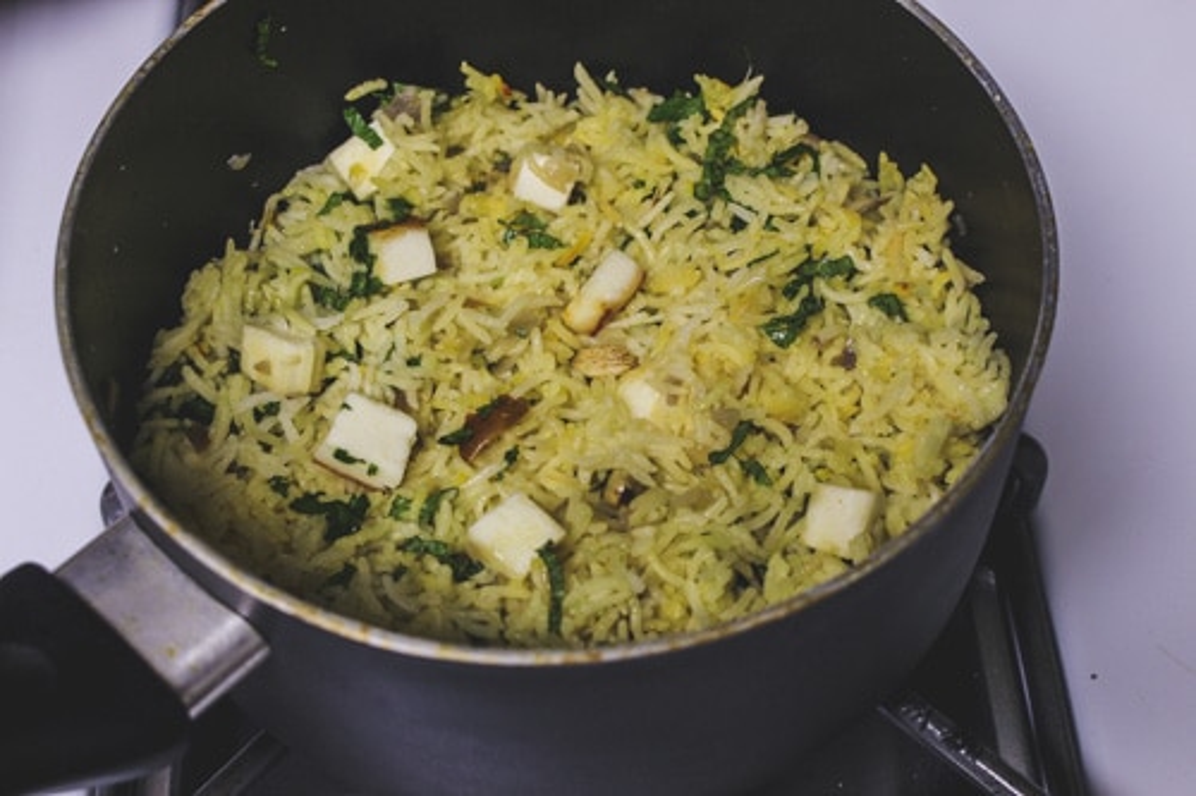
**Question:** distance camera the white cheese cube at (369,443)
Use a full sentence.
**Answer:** Seen from the camera, the white cheese cube at (369,443) lies at a depth of 465mm.

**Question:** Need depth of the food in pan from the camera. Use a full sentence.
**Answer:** Seen from the camera, the food in pan lies at a depth of 486mm.

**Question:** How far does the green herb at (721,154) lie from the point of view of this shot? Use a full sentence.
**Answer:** Looking through the camera, the green herb at (721,154) is about 514mm away.

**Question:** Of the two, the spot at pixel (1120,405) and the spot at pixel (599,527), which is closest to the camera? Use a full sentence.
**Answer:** The spot at pixel (1120,405) and the spot at pixel (599,527) differ in depth, and the closer of them is the spot at pixel (599,527).

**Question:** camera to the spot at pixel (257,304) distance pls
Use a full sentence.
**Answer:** Seen from the camera, the spot at pixel (257,304) lies at a depth of 496mm.

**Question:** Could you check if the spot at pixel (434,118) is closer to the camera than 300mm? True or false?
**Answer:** false

